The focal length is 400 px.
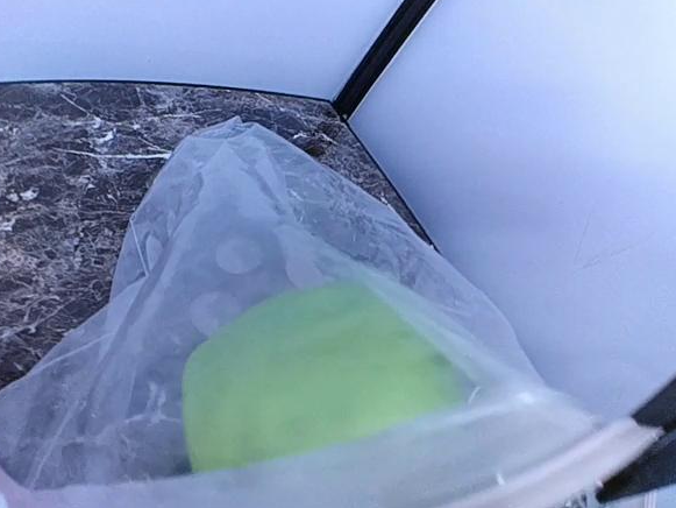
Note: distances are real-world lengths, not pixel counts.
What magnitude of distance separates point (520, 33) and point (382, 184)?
0.30m

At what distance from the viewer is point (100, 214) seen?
290 mm

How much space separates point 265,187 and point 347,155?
172 mm

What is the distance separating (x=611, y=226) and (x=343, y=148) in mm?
376

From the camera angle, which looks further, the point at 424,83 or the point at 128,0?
the point at 424,83

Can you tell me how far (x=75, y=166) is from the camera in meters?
0.30

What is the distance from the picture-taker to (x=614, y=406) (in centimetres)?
42.2

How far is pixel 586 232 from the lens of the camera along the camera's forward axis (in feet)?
1.44

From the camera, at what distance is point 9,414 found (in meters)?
0.17

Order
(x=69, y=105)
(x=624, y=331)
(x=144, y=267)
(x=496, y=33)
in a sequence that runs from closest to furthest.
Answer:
(x=144, y=267) < (x=69, y=105) < (x=624, y=331) < (x=496, y=33)

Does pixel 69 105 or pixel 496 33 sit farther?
pixel 496 33

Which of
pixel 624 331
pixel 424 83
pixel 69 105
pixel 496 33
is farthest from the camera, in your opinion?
pixel 424 83

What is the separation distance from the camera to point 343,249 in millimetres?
409

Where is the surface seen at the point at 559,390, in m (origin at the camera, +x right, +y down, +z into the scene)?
(0.310, 0.191, 0.480)

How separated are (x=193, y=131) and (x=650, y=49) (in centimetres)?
55.6

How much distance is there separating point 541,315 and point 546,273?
0.06 m

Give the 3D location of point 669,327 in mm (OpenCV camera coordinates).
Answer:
(407, 91, 367)

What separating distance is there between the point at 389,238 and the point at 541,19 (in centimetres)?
37.0

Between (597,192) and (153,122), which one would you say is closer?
(153,122)

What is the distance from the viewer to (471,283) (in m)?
0.56

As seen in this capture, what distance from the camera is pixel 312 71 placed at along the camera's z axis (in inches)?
23.19

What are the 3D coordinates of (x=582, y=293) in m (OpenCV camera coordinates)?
(0.316, 0.051, 0.450)

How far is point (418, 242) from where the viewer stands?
527 millimetres
